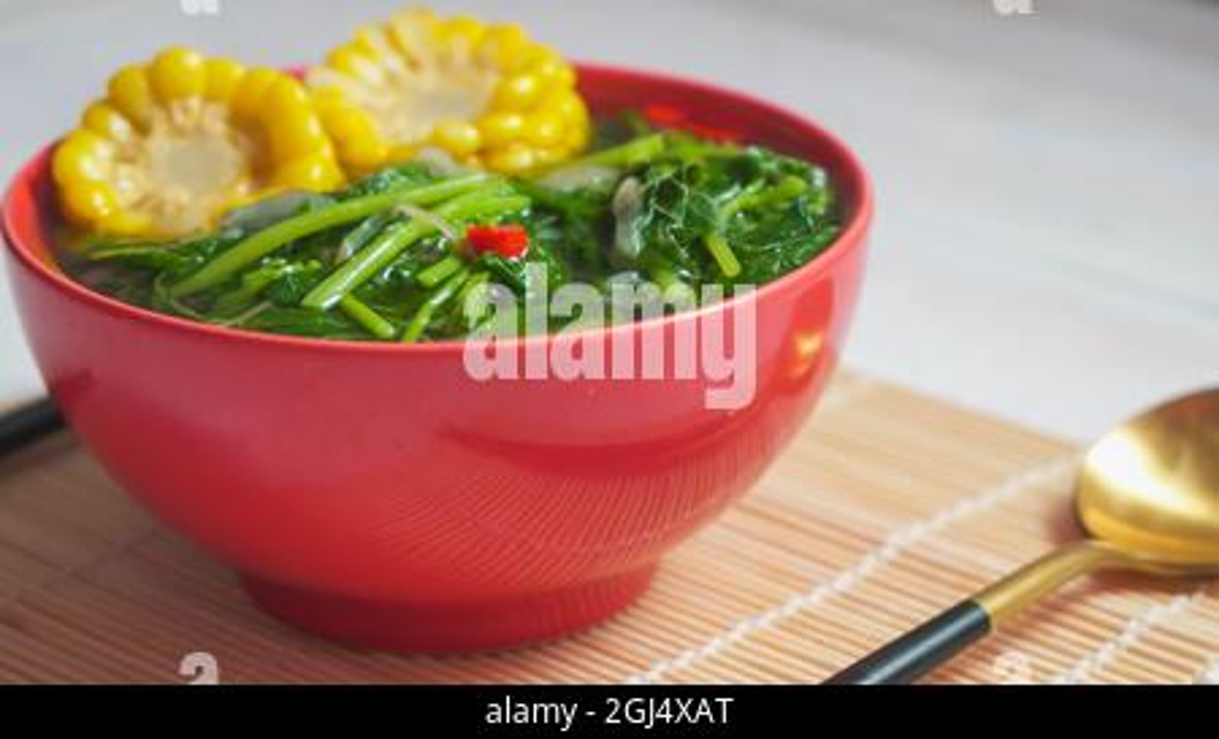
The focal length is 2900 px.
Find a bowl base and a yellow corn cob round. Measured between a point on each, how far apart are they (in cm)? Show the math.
Bowl base: pixel (448, 615), depth ≈ 45.7 cm
Yellow corn cob round: pixel (190, 147), depth ≈ 48.6 cm
Offset across the image ≈ 8.8 cm
Depth offset = 48.6 - 45.7 = 2.9 cm
Distance = √(offset across the image² + depth offset²) = √(8.8² + 2.9²) = 9.3 cm
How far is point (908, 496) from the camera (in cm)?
51.9
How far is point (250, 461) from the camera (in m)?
0.43
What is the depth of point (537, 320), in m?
0.43
